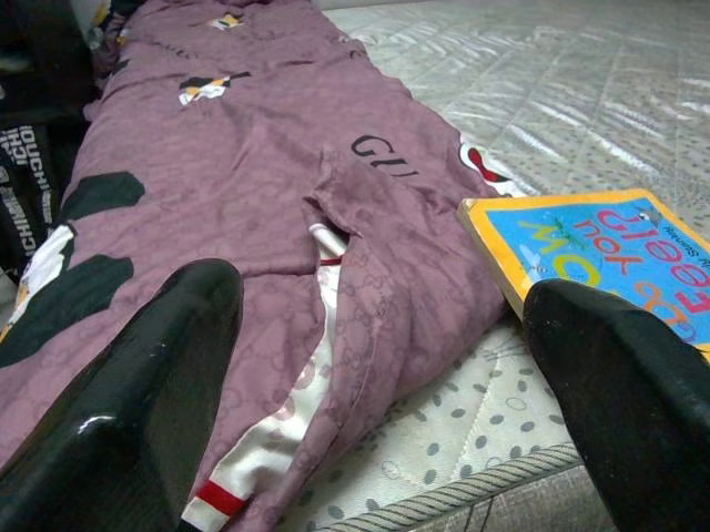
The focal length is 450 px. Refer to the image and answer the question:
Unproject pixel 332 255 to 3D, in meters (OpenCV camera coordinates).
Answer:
(-0.016, -0.006, 0.283)

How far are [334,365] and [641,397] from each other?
150mm

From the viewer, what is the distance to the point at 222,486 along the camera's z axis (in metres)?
0.180

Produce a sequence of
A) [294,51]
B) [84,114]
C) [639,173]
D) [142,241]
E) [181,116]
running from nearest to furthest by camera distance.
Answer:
[142,241], [639,173], [181,116], [294,51], [84,114]

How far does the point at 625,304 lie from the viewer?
7.9cm

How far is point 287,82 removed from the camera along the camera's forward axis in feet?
2.212

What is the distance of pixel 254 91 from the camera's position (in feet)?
2.132

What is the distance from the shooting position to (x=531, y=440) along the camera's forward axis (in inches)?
9.45

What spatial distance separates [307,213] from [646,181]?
0.367 m

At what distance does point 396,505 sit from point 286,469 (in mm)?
63

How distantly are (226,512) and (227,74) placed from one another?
702 mm

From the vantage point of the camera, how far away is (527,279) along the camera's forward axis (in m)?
0.293

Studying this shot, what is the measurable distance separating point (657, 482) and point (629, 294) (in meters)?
0.272

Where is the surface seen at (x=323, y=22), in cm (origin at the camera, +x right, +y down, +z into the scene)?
(-7.6, -54.2, 100.5)

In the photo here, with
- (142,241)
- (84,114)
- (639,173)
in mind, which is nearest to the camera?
(142,241)

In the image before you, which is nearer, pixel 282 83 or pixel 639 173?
pixel 639 173

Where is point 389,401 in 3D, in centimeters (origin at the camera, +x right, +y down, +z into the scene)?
(1.6, 6.7, 22.1)

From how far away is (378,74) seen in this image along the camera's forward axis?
0.685 m

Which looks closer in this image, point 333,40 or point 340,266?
point 340,266

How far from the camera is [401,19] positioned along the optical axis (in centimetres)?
116.0

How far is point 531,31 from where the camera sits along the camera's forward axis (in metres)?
1.008

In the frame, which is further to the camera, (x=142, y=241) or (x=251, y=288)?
(x=142, y=241)

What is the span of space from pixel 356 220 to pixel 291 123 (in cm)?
29.8
